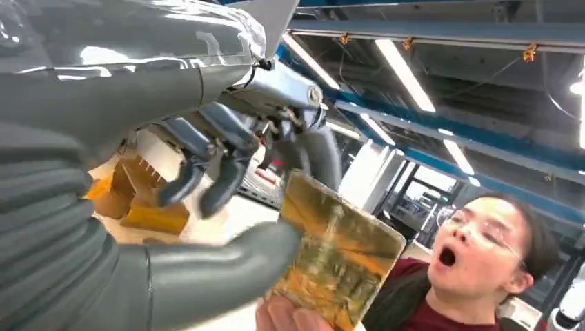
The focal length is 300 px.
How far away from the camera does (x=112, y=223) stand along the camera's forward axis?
26.20 inches

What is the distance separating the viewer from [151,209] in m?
0.70
